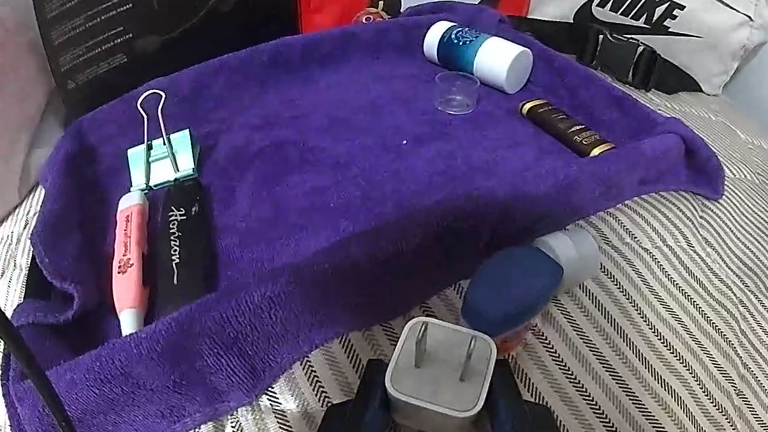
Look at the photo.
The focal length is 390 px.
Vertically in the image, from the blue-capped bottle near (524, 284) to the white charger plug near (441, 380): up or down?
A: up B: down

B: down

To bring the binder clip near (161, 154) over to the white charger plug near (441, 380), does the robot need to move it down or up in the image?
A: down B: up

A: down

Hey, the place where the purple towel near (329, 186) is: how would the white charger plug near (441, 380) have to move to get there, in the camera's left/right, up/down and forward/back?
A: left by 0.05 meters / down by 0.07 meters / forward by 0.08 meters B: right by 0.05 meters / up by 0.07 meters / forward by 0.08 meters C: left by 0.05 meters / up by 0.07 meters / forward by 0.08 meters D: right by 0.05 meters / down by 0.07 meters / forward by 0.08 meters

C: left by 0.05 meters / up by 0.07 meters / forward by 0.08 meters

